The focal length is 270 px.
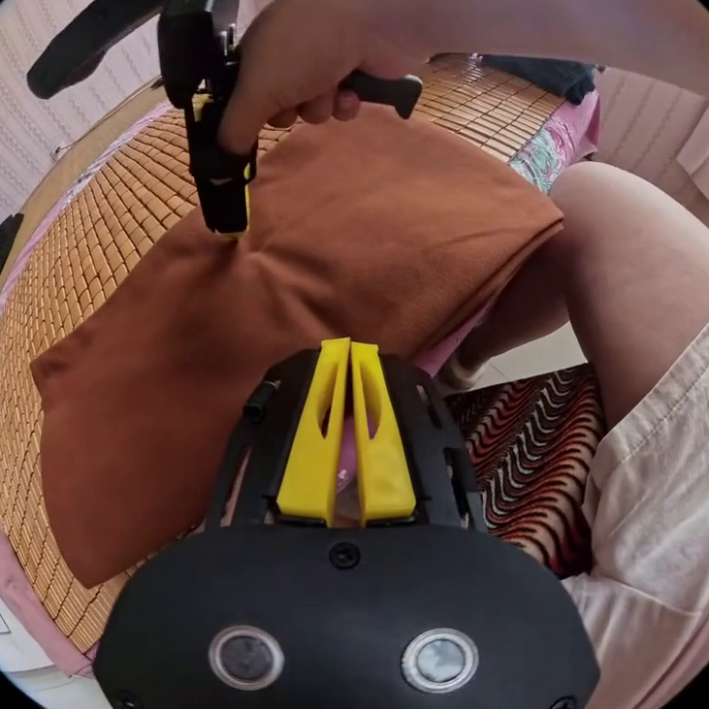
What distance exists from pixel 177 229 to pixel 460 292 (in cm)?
27.9

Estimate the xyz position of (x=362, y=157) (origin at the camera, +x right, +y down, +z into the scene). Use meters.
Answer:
(0.008, -0.211, 0.245)

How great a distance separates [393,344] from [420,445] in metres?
0.119

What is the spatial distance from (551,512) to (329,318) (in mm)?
231

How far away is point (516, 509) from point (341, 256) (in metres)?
0.259

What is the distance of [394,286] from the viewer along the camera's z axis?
200 millimetres

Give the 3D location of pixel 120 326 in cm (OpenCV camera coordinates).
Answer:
(-23.2, -2.5, 20.9)

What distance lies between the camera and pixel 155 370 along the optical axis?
0.643 ft

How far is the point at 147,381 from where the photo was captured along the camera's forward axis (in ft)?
0.636

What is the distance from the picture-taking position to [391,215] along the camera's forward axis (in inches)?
8.61

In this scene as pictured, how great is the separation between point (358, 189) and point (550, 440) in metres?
0.294

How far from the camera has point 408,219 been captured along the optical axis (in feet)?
0.708

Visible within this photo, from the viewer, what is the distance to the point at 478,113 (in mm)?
298

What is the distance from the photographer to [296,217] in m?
0.230

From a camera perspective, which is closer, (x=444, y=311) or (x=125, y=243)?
(x=444, y=311)

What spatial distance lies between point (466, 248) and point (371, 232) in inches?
3.16

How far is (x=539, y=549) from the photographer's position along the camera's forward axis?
148 mm

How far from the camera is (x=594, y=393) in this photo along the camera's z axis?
18.0 cm

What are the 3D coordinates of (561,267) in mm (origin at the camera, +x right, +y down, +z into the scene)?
(249, -102, 259)

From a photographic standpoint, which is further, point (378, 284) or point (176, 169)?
point (176, 169)

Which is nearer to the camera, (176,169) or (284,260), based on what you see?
(284,260)
